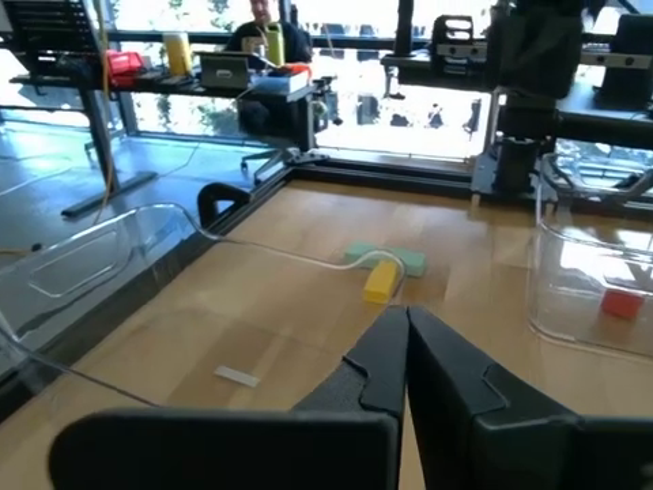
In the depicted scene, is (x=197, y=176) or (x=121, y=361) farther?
(x=197, y=176)

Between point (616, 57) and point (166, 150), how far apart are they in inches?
150.69

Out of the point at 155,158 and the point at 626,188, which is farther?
the point at 155,158

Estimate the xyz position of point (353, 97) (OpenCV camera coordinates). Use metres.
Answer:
(0.203, -1.092, 3.257)

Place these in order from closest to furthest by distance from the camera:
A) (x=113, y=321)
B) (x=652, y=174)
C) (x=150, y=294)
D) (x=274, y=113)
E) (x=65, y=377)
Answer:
(x=65, y=377), (x=113, y=321), (x=150, y=294), (x=652, y=174), (x=274, y=113)

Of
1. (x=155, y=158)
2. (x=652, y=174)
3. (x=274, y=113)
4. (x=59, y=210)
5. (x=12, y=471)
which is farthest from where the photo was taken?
(x=155, y=158)

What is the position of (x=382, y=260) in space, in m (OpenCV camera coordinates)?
(0.068, 0.019, 0.517)

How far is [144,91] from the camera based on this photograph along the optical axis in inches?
86.33

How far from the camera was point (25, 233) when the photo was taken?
2554 millimetres

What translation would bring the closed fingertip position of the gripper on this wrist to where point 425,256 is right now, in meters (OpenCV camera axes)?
(0.100, -0.006, 0.413)

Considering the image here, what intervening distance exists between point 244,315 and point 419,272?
7.96 inches

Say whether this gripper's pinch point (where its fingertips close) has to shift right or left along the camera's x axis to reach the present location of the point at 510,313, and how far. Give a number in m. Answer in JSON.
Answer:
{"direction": "right", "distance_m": 0.171}

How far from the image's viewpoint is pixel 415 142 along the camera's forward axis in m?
3.225

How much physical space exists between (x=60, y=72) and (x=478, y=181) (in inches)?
91.62

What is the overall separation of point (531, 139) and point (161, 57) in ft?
7.510

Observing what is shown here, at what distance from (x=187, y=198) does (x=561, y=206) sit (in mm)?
2671

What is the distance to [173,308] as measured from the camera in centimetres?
45.8

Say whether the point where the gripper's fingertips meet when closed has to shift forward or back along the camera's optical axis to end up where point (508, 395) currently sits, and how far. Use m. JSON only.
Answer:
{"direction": "back", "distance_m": 0.048}

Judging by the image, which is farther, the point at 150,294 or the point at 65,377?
the point at 150,294

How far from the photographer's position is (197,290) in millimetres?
485

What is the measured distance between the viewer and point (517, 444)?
43 millimetres

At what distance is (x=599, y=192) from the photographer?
630mm

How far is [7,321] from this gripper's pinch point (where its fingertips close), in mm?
315

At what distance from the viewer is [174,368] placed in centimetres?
38.3

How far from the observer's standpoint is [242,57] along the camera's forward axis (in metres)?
2.026

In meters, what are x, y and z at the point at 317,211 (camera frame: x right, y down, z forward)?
(-0.012, -0.050, 0.669)

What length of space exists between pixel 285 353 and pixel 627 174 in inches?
22.92
